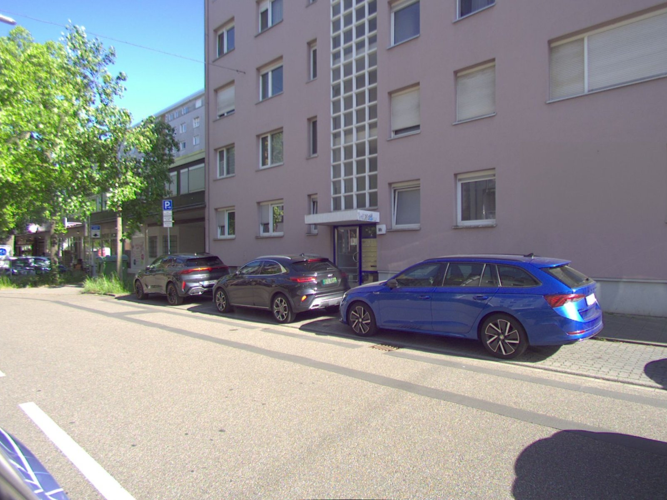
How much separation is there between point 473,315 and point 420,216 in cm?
608

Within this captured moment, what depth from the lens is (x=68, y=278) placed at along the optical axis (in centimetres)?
2334

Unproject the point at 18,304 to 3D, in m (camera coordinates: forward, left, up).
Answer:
(14.54, 10.64, -1.79)

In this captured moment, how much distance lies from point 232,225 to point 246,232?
4.58 m

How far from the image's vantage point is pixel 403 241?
40.5ft

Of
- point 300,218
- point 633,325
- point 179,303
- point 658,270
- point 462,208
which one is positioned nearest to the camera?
point 633,325

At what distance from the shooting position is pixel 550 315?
18.0 feet

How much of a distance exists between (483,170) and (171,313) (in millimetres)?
9193

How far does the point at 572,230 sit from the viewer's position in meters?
9.13

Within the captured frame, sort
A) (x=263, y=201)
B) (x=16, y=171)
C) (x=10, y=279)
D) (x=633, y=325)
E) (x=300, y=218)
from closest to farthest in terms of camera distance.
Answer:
(x=633, y=325)
(x=300, y=218)
(x=263, y=201)
(x=16, y=171)
(x=10, y=279)

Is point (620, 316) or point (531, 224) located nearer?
point (620, 316)

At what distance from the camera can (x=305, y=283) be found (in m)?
9.07

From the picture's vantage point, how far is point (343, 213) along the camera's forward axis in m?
12.6

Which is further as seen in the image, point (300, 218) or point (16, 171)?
point (16, 171)

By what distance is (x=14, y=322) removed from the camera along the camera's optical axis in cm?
1013

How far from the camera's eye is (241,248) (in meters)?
18.2

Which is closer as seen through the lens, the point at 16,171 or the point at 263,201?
the point at 263,201

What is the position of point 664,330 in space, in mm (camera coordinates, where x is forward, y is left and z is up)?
(6964, -5728, -1343)

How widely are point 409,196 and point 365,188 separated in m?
3.64

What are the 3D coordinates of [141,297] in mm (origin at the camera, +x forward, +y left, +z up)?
(14979, 6753, -1621)

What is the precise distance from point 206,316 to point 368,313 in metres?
5.37

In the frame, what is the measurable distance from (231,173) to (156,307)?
777 cm

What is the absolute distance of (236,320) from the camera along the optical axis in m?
10.3
